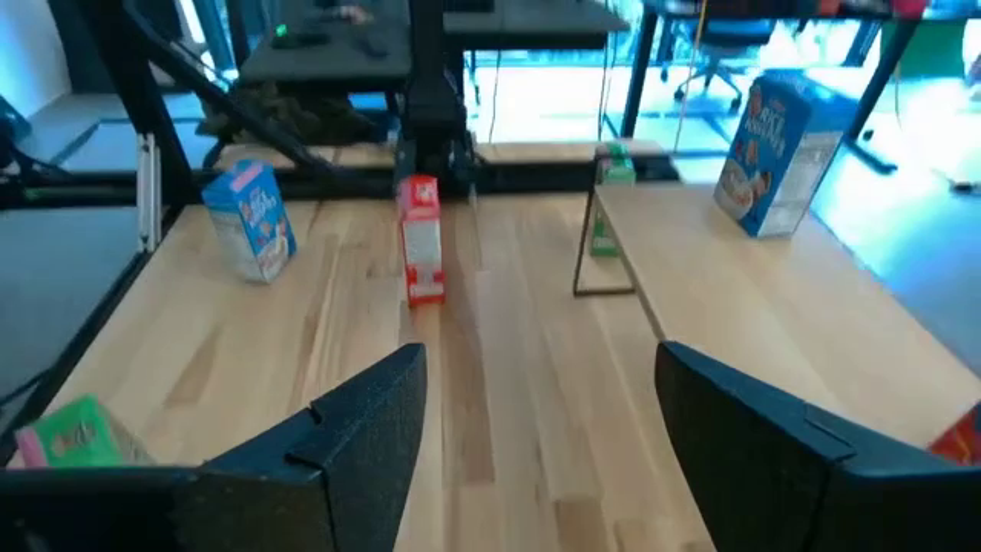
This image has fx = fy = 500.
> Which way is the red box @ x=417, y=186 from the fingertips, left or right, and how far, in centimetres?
left 10 centimetres
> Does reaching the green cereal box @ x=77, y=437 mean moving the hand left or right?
left
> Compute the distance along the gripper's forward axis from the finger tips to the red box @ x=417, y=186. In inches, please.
about 17 inches
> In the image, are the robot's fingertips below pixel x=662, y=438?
no
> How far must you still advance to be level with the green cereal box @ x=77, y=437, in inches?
about 6 inches
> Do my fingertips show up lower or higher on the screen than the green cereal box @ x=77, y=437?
higher
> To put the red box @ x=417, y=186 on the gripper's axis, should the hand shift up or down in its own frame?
down
